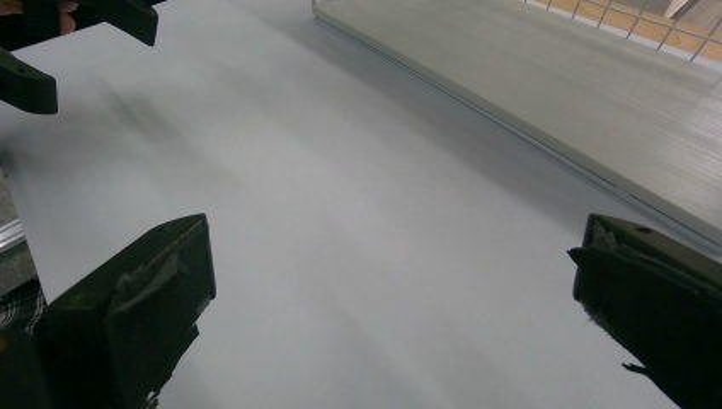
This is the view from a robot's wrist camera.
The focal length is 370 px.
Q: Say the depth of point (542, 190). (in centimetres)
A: It's about 24.4cm away.
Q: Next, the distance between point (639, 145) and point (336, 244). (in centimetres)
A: I'd say 21.1cm.
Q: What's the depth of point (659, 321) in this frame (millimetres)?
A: Somewhere near 68mm.
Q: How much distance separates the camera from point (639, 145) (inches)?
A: 9.6in.
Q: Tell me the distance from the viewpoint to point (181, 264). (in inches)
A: Estimated at 2.9in.
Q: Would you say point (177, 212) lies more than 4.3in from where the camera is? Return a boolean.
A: true
